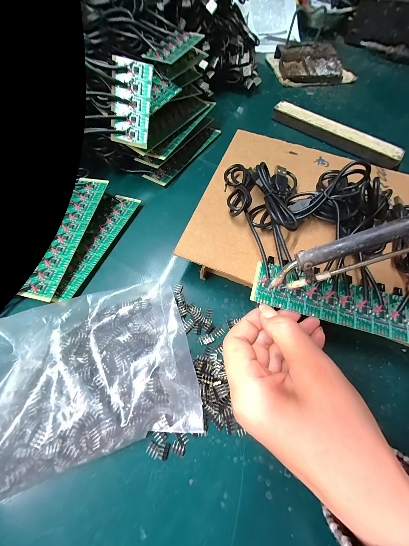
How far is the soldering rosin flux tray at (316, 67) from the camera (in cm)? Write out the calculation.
Edge pixels: (273, 72), (353, 72)
True size: about 15.3 cm
Size in pixels = 353 - 273 = 80 px
Focal length: about 200 px
Distance from the camera = focal length * true size / size in pixels = 200 * 15.3 / 80 = 38.2 cm
